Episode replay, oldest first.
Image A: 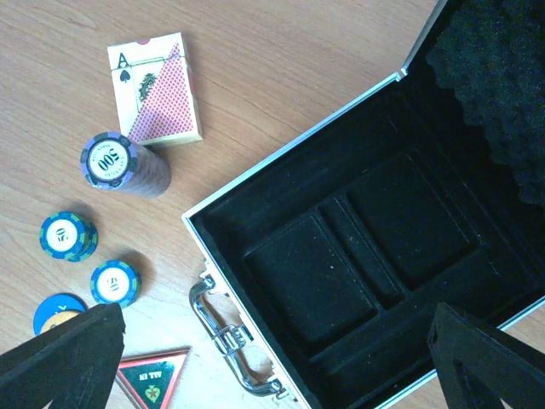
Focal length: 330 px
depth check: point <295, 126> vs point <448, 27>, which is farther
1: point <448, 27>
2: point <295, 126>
2
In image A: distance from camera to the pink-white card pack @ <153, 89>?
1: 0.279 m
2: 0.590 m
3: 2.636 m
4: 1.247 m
1
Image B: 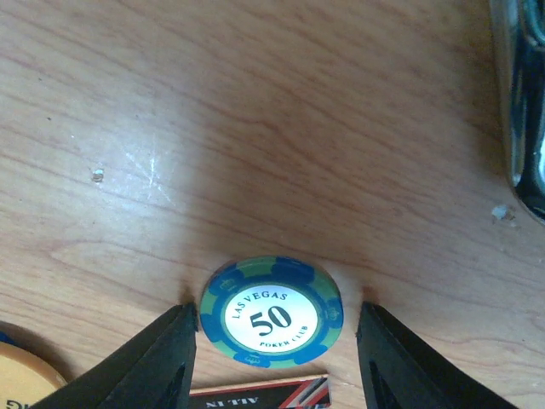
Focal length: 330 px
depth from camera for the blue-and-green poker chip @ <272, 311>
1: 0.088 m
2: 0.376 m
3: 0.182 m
1
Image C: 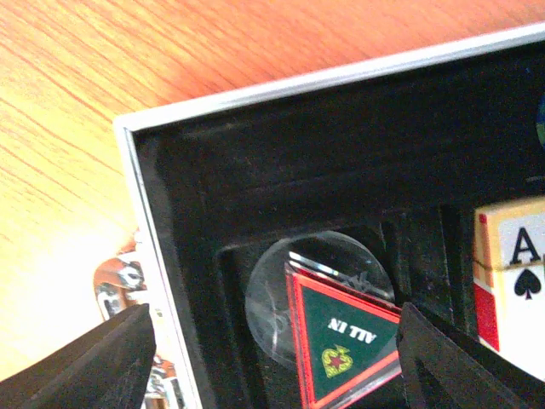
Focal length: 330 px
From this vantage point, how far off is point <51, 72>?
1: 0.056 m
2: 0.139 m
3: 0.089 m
2
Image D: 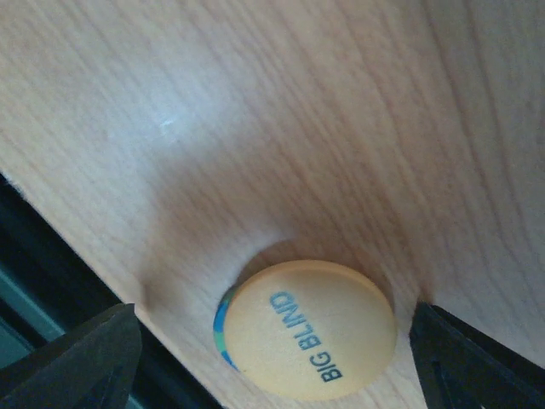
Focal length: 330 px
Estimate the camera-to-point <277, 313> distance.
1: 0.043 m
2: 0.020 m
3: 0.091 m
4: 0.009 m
3
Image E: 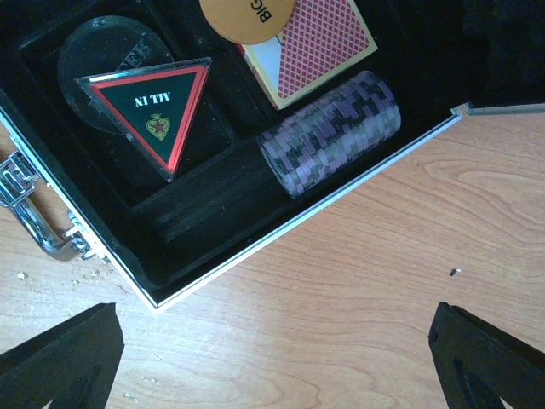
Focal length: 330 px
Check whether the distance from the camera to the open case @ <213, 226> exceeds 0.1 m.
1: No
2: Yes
2
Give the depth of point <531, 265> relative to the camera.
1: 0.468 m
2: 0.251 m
2
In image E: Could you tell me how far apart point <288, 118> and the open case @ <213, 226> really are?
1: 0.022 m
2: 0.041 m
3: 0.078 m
3
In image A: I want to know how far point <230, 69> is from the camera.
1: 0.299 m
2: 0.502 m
1
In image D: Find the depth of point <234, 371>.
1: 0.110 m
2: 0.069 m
1
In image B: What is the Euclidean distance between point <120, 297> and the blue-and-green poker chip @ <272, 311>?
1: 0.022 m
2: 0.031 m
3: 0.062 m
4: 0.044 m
4
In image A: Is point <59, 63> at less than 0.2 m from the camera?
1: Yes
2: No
2
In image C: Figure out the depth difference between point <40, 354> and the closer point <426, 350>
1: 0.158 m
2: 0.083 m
2
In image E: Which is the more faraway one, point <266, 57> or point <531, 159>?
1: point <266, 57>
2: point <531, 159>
2
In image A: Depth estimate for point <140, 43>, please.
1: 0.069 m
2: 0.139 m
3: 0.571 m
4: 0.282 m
4
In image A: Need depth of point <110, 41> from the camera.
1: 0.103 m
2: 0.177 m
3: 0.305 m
3
